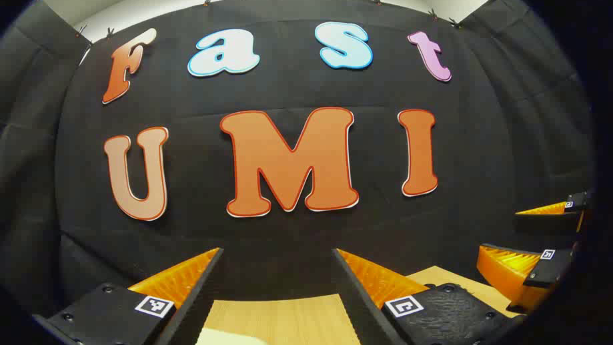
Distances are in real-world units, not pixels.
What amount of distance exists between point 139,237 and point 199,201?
298 mm

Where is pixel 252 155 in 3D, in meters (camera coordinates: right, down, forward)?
(-0.156, -0.055, 0.601)

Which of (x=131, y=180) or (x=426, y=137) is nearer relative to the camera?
(x=131, y=180)

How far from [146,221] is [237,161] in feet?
1.322

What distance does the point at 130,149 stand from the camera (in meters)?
0.533

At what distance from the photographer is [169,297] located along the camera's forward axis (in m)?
0.066

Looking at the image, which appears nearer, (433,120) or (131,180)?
(131,180)

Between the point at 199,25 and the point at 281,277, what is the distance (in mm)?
1129

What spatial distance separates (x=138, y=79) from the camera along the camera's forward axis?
530 millimetres

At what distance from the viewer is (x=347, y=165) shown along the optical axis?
643mm

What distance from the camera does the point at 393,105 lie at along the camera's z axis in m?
0.675

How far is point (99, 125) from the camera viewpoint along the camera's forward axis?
49.8 cm

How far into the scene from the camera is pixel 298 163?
0.627m

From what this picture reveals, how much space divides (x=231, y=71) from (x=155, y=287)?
69.9 cm

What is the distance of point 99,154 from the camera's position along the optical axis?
0.502m

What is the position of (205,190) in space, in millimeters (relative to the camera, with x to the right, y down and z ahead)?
(-302, 64, 587)
